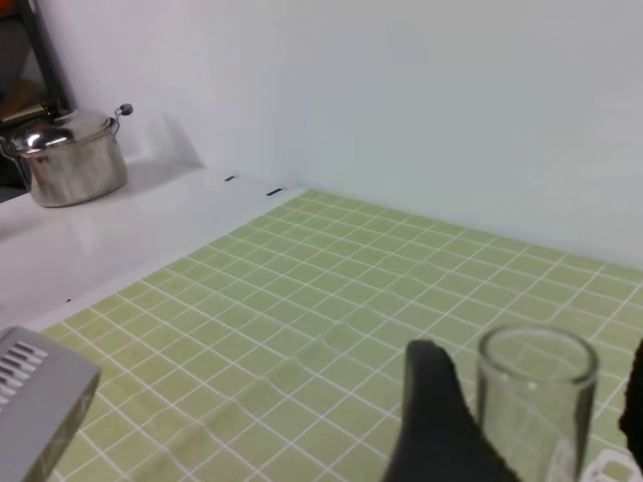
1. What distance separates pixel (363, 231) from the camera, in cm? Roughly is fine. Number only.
90
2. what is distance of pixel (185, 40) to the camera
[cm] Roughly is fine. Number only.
118
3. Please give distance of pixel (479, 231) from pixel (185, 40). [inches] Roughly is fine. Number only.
27
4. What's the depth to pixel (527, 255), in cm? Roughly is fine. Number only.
77
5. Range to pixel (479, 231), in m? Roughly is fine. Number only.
0.84
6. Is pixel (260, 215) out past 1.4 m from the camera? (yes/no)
no
